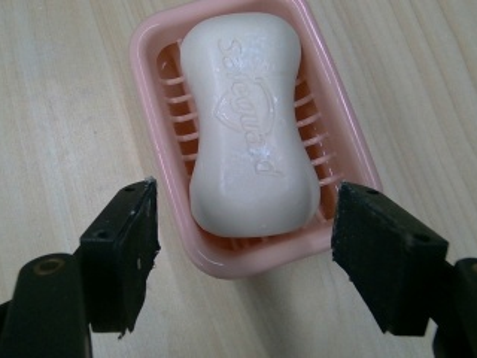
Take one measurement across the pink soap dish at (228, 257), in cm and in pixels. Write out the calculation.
True span ≈ 8.5 cm
Edges: (157, 159), (345, 97)
Span in pixels = sqrt((345 - 157)^2 + (159 - 97)^2) = 198 px
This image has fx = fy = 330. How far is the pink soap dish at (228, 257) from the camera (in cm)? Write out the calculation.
Depth = focal length * true span / span in pixels = 330 * 8.5 / 198 = 14.2 cm
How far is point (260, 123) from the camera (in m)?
0.121
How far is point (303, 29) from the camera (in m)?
0.144
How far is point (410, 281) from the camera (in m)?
0.068
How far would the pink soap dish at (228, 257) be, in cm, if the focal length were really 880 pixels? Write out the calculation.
Depth = focal length * true span / span in pixels = 880 * 8.5 / 198 = 37.8 cm
